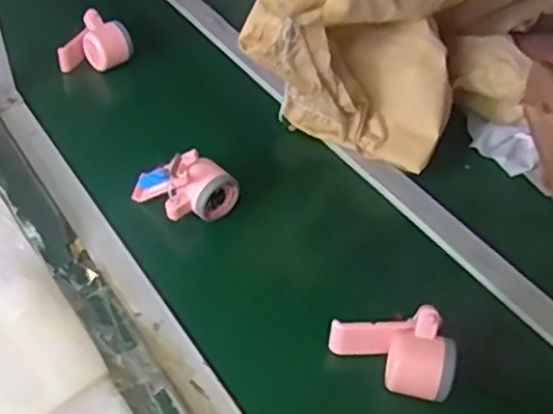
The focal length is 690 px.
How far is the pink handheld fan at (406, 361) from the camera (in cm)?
64.6
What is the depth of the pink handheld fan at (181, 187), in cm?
79.6
